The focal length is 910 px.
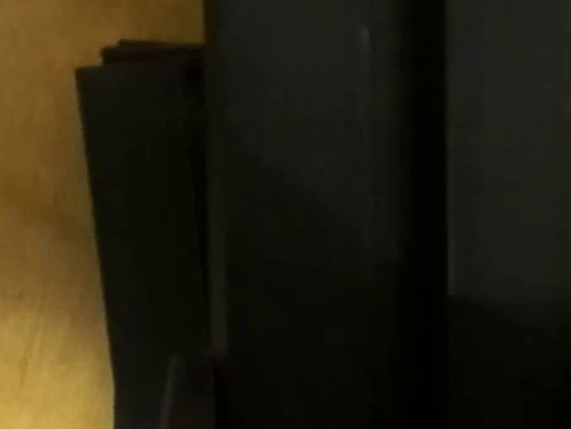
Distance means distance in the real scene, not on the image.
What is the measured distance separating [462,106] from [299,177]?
0.090 ft

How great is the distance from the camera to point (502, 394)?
0.488 feet

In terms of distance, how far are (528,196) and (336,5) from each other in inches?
1.67

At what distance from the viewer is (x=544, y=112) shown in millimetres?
146

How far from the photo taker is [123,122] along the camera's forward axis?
197mm

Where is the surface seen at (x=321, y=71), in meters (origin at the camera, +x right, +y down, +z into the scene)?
(0.005, -0.021, 0.140)

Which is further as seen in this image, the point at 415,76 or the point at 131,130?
the point at 131,130

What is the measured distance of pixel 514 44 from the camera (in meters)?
0.145

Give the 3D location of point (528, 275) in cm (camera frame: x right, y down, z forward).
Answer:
(3.9, 1.0, 14.8)

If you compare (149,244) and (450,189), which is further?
(149,244)

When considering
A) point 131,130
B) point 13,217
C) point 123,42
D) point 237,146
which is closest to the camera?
point 237,146

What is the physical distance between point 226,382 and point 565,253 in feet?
0.191

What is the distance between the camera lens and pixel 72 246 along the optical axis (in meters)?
0.261

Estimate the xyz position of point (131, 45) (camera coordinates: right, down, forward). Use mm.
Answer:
(-38, -42, 227)

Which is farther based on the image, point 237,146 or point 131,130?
point 131,130

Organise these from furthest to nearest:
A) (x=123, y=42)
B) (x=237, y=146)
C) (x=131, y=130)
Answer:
(x=123, y=42), (x=131, y=130), (x=237, y=146)

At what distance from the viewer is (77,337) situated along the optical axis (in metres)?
0.266

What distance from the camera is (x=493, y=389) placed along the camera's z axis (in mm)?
149

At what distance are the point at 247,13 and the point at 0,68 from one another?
0.133 m

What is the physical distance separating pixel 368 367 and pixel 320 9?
56 mm

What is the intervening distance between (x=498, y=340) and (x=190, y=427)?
0.052m

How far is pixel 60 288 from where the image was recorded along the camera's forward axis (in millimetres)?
263

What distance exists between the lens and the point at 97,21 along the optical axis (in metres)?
0.250
